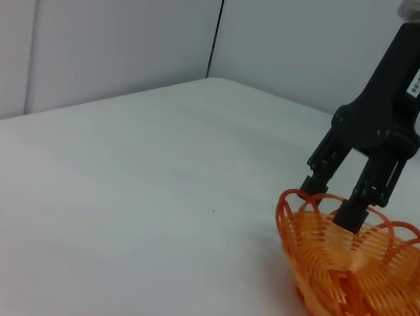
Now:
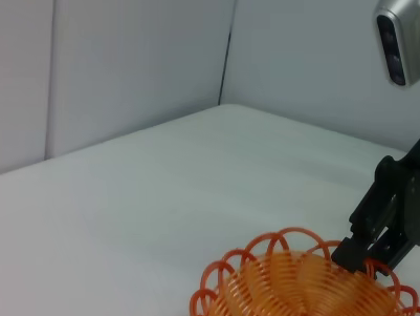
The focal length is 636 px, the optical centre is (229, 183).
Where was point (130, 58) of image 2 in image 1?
[118, 19]
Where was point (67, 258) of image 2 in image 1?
[39, 209]
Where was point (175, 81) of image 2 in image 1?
[163, 48]
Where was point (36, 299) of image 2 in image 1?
[3, 245]
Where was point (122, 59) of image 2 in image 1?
[109, 19]
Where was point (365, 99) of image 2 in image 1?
[353, 80]
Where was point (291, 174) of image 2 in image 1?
[274, 148]
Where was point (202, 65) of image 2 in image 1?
[192, 35]
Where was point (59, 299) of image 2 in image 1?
[27, 246]
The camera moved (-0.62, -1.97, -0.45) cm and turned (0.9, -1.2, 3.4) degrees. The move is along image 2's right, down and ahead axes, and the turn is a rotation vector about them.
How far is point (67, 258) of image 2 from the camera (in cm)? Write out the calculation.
Match in image 1: (39, 209)
Lens distortion: small
Corrected for the turn = (39, 209) rotated by (-0.9, 1.2, -3.4) degrees = (55, 230)
Disparity in y = 230 - 258 = -28 px
Pixels from centre = 230 - 183 = 47 px
Depth = (focal length * move down - pixels from centre * move ahead) / disparity = (636 * (-1.97) - 47 * (-0.45)) / (-28) = (-1252.92 - (-21.15)) / (-28) = -1231.77 / (-28) = 44.0 cm
